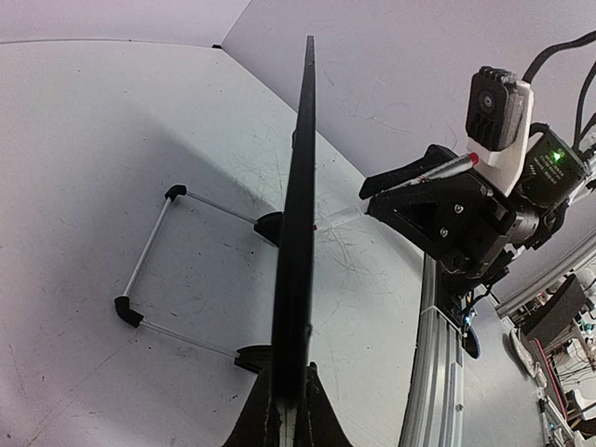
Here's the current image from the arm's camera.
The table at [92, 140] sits 289 millimetres from the camera.
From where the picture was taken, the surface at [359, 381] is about 296 millimetres away.
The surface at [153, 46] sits 518 millimetres from the camera.
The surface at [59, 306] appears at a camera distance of 176 millimetres.
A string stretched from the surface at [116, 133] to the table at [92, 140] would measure 36 millimetres.
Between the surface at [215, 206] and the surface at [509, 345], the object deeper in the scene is the surface at [509, 345].
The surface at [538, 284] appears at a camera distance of 629 millimetres.
